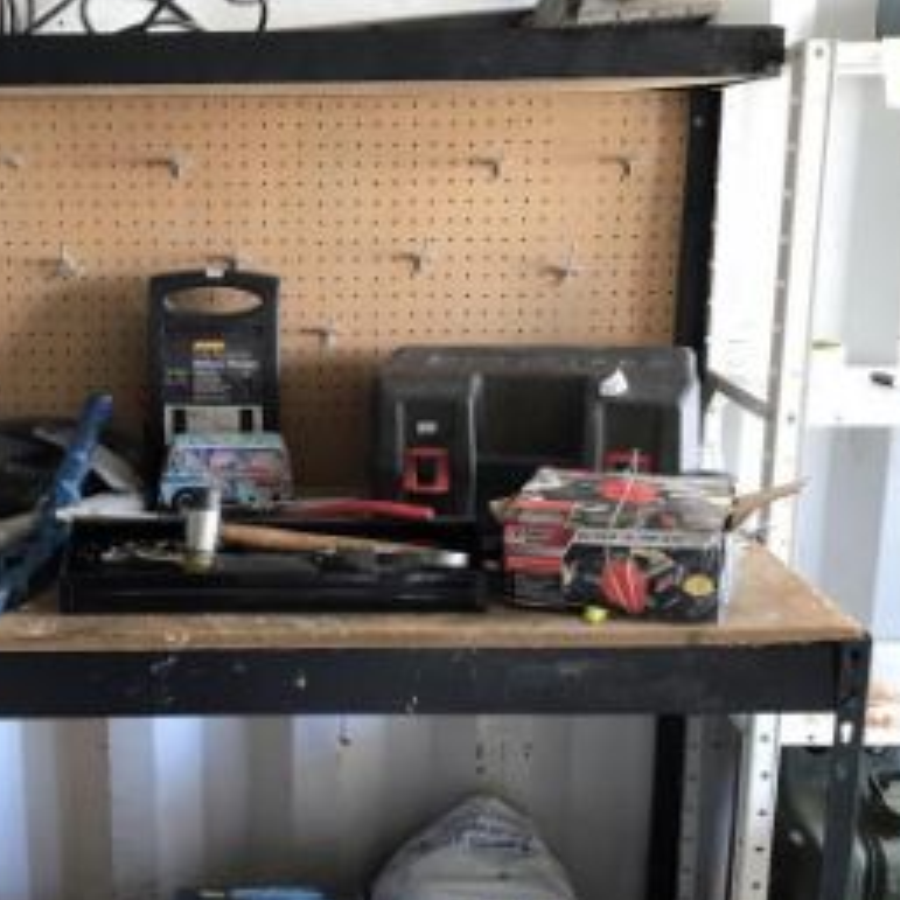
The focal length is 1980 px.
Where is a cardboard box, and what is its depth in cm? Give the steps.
Position in the image: (621, 544)
Edges: (506, 537), (730, 548)
Apparent size = sqrt((730 - 506)**2 + (548 - 537)**2) = 224 px
True size ~ 20.4 cm
Distance = focal length * true size / apparent size = 1980 * 20.4 / 224 = 180.3 cm
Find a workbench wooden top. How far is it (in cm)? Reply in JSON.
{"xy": [264, 632], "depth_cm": 177.7}
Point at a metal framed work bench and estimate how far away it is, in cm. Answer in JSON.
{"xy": [369, 264], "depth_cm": 221.9}
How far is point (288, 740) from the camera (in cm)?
241.6
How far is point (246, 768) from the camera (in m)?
2.429
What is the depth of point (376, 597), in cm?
182.1
